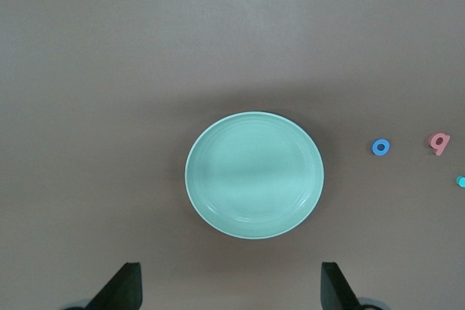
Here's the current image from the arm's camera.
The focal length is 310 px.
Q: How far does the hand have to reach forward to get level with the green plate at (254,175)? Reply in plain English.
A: Along the gripper's pointing direction, the green plate at (254,175) lies ahead of the fingertips by 29 centimetres.
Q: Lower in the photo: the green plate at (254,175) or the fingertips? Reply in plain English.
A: In the photo, the fingertips appear lower than the green plate at (254,175).
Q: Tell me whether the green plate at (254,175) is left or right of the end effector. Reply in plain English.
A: To center on the green plate at (254,175), the arm must translate right.
